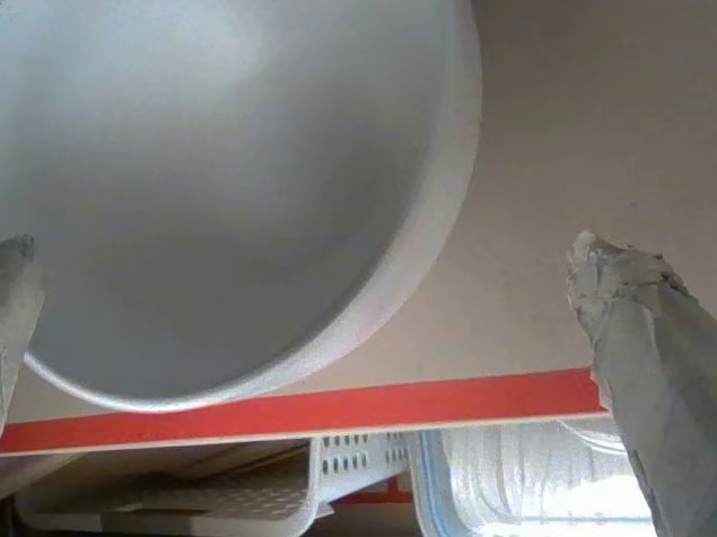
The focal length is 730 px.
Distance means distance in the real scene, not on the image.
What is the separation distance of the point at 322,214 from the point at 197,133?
0.123 ft

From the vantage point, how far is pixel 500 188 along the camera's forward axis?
0.574 ft

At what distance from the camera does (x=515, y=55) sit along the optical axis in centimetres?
17.9

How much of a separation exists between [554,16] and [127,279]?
116 mm

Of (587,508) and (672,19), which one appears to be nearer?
(672,19)

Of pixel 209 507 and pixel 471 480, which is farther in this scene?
pixel 209 507

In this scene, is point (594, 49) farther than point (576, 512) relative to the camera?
No

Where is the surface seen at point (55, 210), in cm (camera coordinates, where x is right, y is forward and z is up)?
(-7.2, 16.7, 1.4)

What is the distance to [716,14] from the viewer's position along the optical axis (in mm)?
162

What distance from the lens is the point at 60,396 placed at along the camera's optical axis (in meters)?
0.22

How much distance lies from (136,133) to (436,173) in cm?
8.8

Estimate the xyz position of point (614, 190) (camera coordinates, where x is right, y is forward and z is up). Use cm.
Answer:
(5.4, 16.5, 1.6)

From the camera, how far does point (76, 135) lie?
0.562 feet

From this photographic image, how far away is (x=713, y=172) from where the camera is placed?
15.7cm

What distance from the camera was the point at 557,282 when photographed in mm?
166

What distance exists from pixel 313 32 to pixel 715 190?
0.09 m

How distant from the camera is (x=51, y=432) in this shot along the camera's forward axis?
220mm

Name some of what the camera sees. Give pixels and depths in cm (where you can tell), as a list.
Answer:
- red-edged shelf (489,397): 16.5 cm
- dish (206,150): 17.8 cm
- white perforated basket (227,484)
- clear lidded box (545,524)
